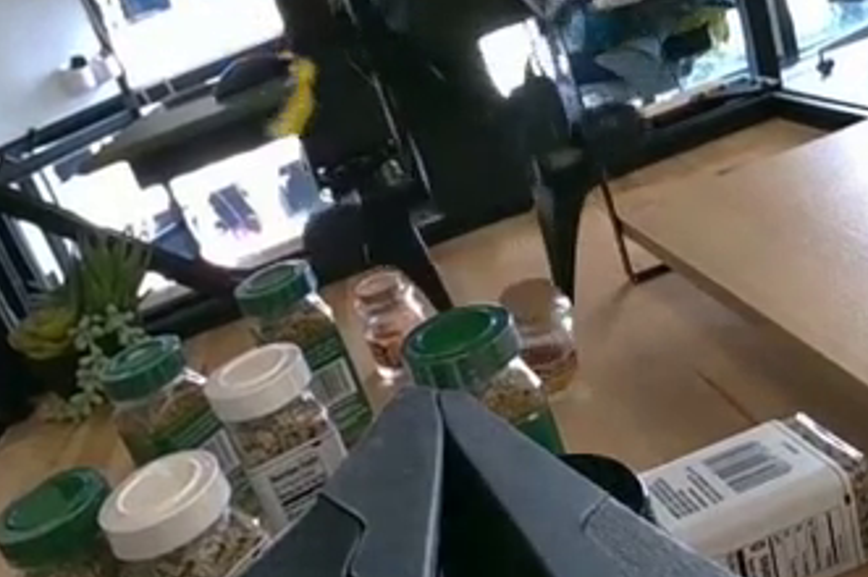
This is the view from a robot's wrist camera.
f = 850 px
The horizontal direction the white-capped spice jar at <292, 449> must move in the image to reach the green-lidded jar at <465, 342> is right.
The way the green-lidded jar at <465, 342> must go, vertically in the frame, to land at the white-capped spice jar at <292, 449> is down.
